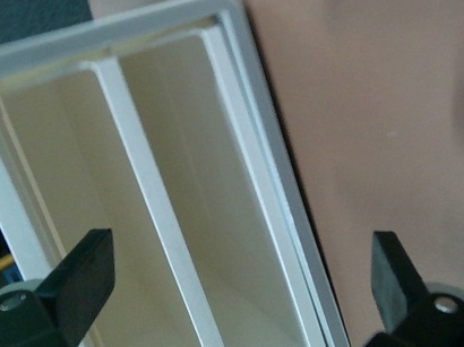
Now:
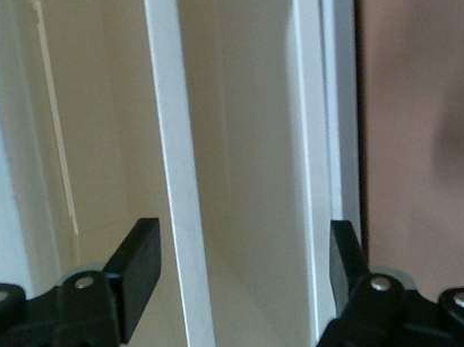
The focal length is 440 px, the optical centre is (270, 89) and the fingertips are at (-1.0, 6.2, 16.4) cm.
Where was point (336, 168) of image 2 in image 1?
[276, 176]
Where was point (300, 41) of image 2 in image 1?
[226, 90]
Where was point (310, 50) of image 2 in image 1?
[235, 95]
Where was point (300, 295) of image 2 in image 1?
[278, 281]
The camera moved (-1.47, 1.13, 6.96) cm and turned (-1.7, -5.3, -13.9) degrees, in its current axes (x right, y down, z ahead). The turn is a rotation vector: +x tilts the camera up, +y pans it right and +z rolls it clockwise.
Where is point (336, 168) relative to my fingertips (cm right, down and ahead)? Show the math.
Match in image 1: (276, 176)
Lens distortion: small
Corrected for the turn = (276, 176) rotated by (1.7, 5.3, 13.9) degrees = (297, 167)
Disparity in x = 297 - 336 = -39 px
Pixels from centre = 297 - 270 = 27 px
Depth = (focal length * move right - pixels from centre * move ahead) / disparity = (440 * (-1.47) - 27 * 6.96) / (-39) = (-646.8 - 187.92) / (-39) = -834.72 / (-39) = 21.4 cm
Right of the camera = (x - centre x) * depth / focal length = (336 - 270) * 21.4 / 440 = 3.2 cm
Down from the camera = (y - centre y) * depth / focal length = (168 - 89) * 21.4 / 440 = 3.8 cm
Offset = (right, down, depth) - fingertips = (3.2, 3.8, 21.4) - (-1.0, 6.2, 16.4) = (4.2, -2.4, 5.0) cm
Between the fingers? no
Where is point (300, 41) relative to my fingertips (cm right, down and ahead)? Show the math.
Match in image 1: (226, 90)
Lens distortion: small
Corrected for the turn = (226, 90) rotated by (1.7, 5.3, 13.9) degrees = (269, 71)
Disparity in x = 269 - 300 = -31 px
Pixels from centre = 269 - 270 = -1 px
Depth = (focal length * move right - pixels from centre * move ahead) / disparity = (440 * (-1.47) - (-1) * 6.96) / (-31) = (-646.8 - (-6.96)) / (-31) = -639.84 / (-31) = 20.6 cm
Right of the camera = (x - centre x) * depth / focal length = (300 - 270) * 20.6 / 440 = 1.4 cm
Down from the camera = (y - centre y) * depth / focal length = (41 - 89) * 20.6 / 440 = -2.2 cm
Offset = (right, down, depth) - fingertips = (1.4, -2.2, 20.6) - (-1.0, 6.2, 16.4) = (2.4, -8.4, 4.2) cm
Between the fingers? no
